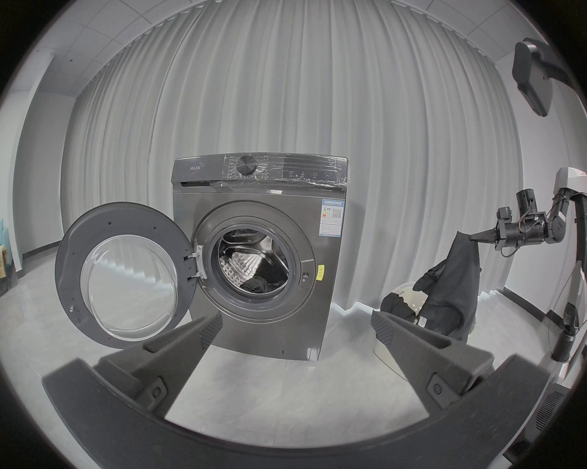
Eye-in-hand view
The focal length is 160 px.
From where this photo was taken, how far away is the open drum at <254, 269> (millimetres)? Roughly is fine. 839 millimetres.
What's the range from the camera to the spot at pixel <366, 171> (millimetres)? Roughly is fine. 787 millimetres.
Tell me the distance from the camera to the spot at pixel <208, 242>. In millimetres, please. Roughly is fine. 514 millimetres.
